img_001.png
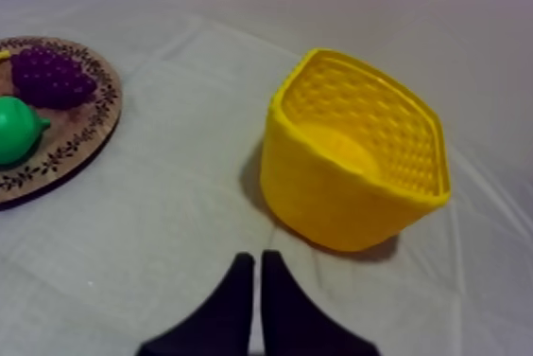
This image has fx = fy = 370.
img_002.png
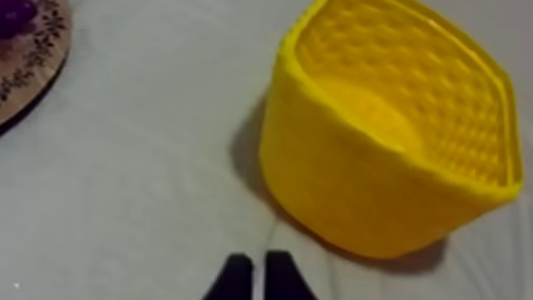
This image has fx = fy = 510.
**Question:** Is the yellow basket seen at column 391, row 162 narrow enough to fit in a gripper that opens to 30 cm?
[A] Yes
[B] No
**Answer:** A

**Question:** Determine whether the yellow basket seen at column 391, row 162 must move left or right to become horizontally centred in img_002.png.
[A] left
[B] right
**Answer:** A

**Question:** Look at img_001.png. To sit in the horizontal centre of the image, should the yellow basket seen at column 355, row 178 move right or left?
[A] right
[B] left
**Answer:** B

